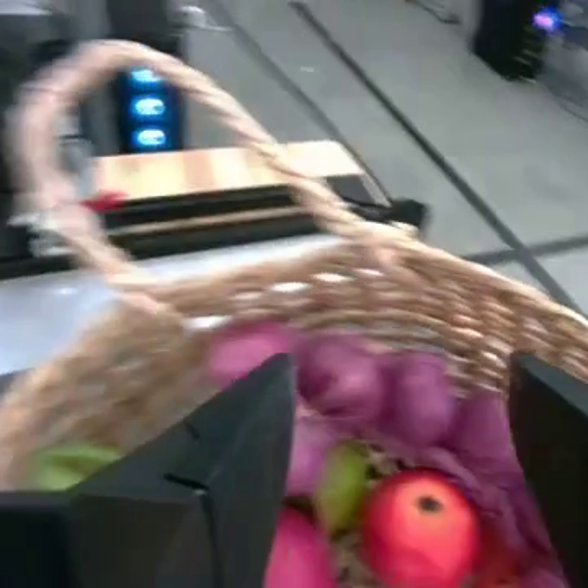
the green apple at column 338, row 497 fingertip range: 18.0 centimeters.
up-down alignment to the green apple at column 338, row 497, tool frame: 13.5 centimeters down.
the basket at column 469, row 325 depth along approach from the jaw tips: 17.9 centimeters.
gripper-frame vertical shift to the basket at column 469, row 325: 6.8 centimeters down.
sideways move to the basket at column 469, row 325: 4.9 centimeters to the right.
